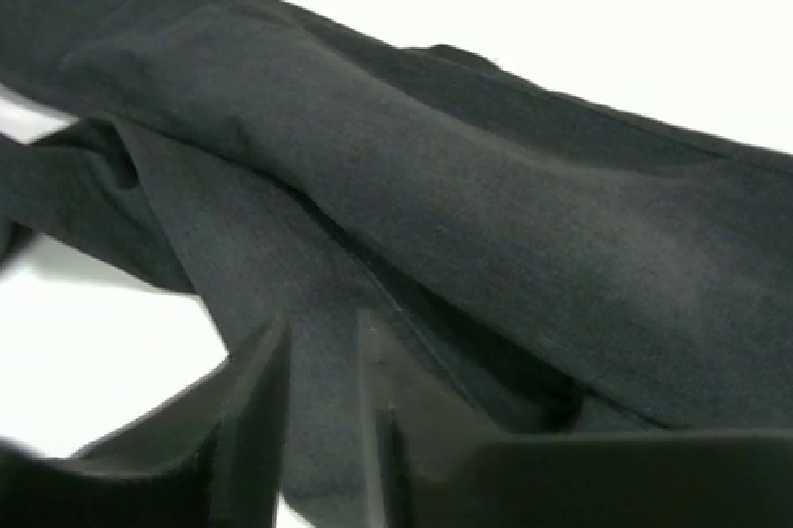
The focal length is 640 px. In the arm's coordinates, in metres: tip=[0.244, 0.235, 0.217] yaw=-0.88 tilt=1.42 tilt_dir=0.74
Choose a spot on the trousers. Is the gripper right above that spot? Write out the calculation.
Trousers: at (474, 206)
Where the gripper would land: (450, 474)
Gap right in the image ~ 0.029 m
Gap up in the image ~ 0.109 m
Image right, in the arm's axes = (cos(yaw), sin(yaw)) = (cos(-0.88), sin(-0.88)) = (0.637, -0.771)
Image up, in the arm's axes = (-sin(yaw), cos(yaw)) = (0.771, 0.637)
Move = gap right * image right + gap up * image up = 0.029 * (0.637, -0.771) + 0.109 * (0.771, 0.637) = (0.103, 0.047) m
Goal = tip + move = (0.244, 0.235) + (0.103, 0.047) = (0.347, 0.282) m
Length of the move = sqrt(0.103**2 + 0.047**2) = 0.113 m
Lined up (within 0.02 m)? 0.113 >= 0.02, so no
